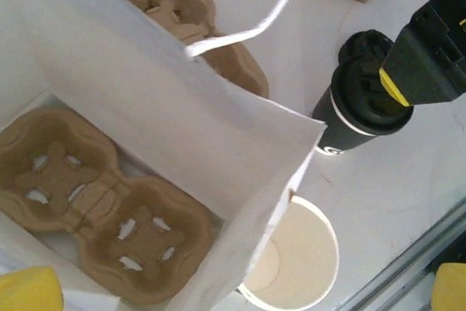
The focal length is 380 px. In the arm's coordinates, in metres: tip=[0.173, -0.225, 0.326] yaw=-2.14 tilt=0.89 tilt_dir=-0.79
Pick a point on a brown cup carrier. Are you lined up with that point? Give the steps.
Brown cup carrier: at (95, 206)
Where the gripper would land if lowered vertically: (166, 302)
Gap right in the picture ≈ -0.069 m
Gap up in the picture ≈ 0.080 m
Picture right, in the arm's axes = (cos(yaw), sin(yaw)) = (cos(-2.14), sin(-2.14)) = (-0.539, -0.842)
Picture up, in the arm's axes = (-sin(yaw), cos(yaw)) = (0.842, -0.539)
Move = gap right × picture right + gap up × picture up = -0.069 × (-0.539, -0.842) + 0.080 × (0.842, -0.539) = (0.105, 0.015) m
New position = tip + move = (0.173, -0.225) + (0.105, 0.015) = (0.278, -0.210) m
Length of the move = √(0.105² + 0.015²) = 0.106 m
Lined up (within 0.02 m)? 0.106 ≥ 0.02, so no
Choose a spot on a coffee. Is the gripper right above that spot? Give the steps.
Coffee: at (356, 114)
Where the gripper would land if lowered vertically: (166, 302)
Gap right in the picture ≈ 0.166 m
Gap up in the picture ≈ 0.169 m
Picture right, in the arm's axes = (cos(yaw), sin(yaw)) = (cos(-2.14), sin(-2.14)) = (-0.539, -0.842)
Picture up, in the arm's axes = (-sin(yaw), cos(yaw)) = (0.842, -0.539)
Move = gap right × picture right + gap up × picture up = 0.166 × (-0.539, -0.842) + 0.169 × (0.842, -0.539) = (0.053, -0.231) m
New position = tip + move = (0.173, -0.225) + (0.053, -0.231) = (0.226, -0.456) m
Length of the move = √(0.053² + (-0.231)²) = 0.237 m
Lined up (within 0.02 m)? 0.237 ≥ 0.02, so no
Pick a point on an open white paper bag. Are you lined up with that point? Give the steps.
Open white paper bag: at (173, 104)
Where the gripper would land if lowered vertically: (166, 302)
Gap right in the picture ≈ -0.014 m
Gap up in the picture ≈ 0.113 m
Picture right, in the arm's axes = (cos(yaw), sin(yaw)) = (cos(-2.14), sin(-2.14)) = (-0.539, -0.842)
Picture up, in the arm's axes = (-sin(yaw), cos(yaw)) = (0.842, -0.539)
Move = gap right × picture right + gap up × picture up = -0.014 × (-0.539, -0.842) + 0.113 × (0.842, -0.539) = (0.103, -0.049) m
New position = tip + move = (0.173, -0.225) + (0.103, -0.049) = (0.276, -0.274) m
Length of the move = √(0.103² + (-0.049)²) = 0.114 m
Lined up (within 0.02 m)? 0.114 ≥ 0.02, so no
